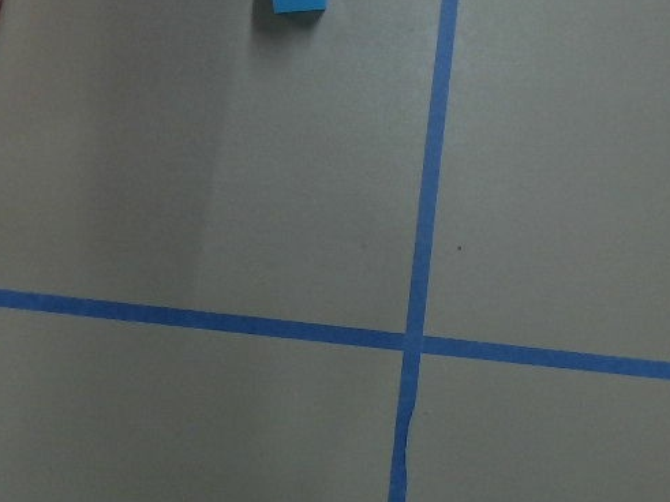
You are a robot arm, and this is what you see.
**How far from the camera would you say the point at 453,193 is?
A: 366 millimeters B: 771 millimeters C: 174 millimeters D: 83 millimeters**
A

**Work out how far the point at 161,259 is from the camera's viewpoint.
A: 662 millimeters B: 354 millimeters C: 1238 millimeters D: 2315 millimeters**
B

**How far is the point at 509,296 from me, looking through this camera?
A: 734 millimeters B: 176 millimeters C: 359 millimeters**
C

**What distance is there between the point at 509,296 and the point at 367,33?
A: 175 millimeters B: 305 millimeters**
A

